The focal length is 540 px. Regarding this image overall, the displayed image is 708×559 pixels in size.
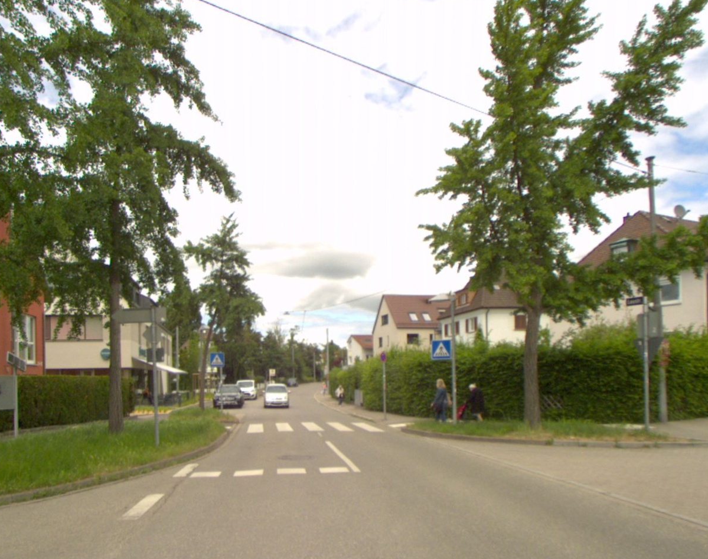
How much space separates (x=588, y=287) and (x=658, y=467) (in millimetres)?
5594

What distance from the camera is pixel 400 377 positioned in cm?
2463

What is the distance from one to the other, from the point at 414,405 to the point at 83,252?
46.8 feet

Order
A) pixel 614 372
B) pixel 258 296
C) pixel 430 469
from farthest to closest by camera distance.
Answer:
pixel 258 296 → pixel 614 372 → pixel 430 469

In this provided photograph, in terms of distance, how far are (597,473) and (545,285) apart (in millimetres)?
6995

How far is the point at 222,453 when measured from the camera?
12420 millimetres

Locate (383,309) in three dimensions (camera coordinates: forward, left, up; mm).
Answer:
(73848, -3453, -4243)

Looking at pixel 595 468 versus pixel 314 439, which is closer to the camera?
pixel 595 468

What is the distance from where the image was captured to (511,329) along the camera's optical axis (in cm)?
4851

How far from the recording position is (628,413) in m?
17.2

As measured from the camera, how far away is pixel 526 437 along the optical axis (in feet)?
46.0

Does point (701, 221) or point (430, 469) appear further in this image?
point (701, 221)

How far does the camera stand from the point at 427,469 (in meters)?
9.96

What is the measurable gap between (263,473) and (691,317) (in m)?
28.6

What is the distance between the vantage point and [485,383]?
1952 cm

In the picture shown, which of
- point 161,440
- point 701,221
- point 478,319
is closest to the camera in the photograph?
point 161,440

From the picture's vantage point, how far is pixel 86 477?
782 cm

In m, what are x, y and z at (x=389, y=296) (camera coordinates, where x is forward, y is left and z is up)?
(72.95, -4.15, -2.59)

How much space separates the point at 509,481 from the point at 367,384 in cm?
2315

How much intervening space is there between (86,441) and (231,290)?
462 inches

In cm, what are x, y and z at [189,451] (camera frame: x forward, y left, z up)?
(1122, 372, -380)

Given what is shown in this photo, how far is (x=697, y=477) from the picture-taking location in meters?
9.56
